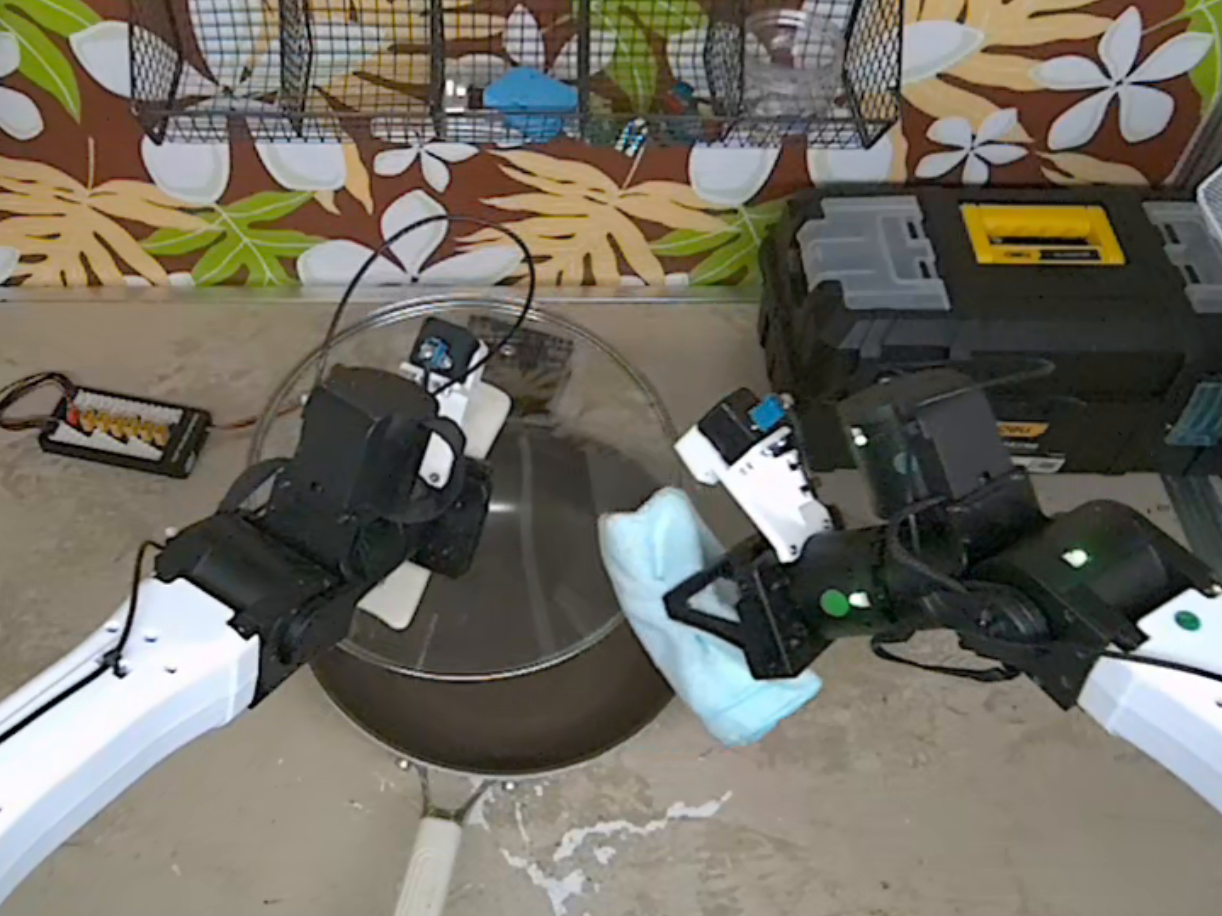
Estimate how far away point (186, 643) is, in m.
0.545
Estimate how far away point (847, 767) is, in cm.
92.9
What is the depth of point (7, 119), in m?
1.109
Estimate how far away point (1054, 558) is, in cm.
53.7
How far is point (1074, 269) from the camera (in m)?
1.012
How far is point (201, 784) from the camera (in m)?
0.919
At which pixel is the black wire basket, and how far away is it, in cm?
(444, 4), 99.1 cm
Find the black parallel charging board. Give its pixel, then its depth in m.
(96, 424), 1.108 m
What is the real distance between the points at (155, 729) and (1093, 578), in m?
0.406
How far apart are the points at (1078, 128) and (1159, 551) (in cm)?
71.5
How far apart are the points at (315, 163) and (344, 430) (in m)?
0.619
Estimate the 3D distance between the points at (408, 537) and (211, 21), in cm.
51.8
